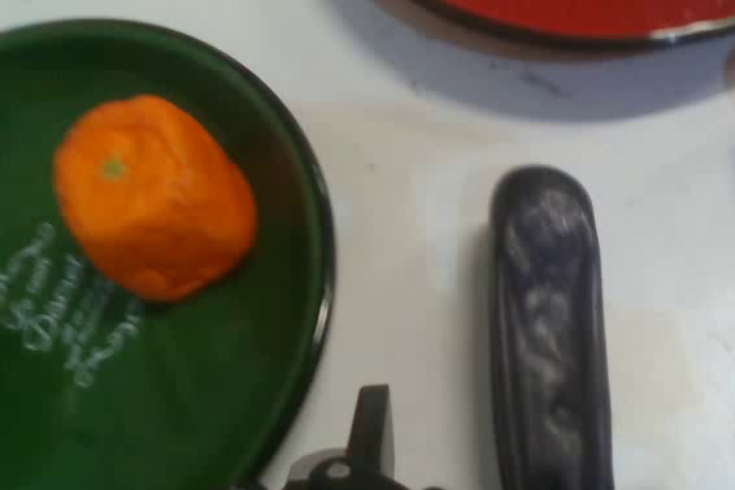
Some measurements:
Operator: Looking at the picture, what's the actual width of the orange fruit at [157, 203]?
A: 102 millimeters
B: 34 millimeters
C: 71 millimeters
D: 49 millimeters
Robot: C
Operator: What is the depth value of the green plate?
A: 87 millimeters
B: 49 millimeters
C: 155 millimeters
D: 278 millimeters
Robot: D
Operator: From the camera, how far is the orange fruit at [157, 203]?
A: 1706 millimeters
B: 904 millimeters
C: 254 millimeters
D: 479 millimeters
Robot: C
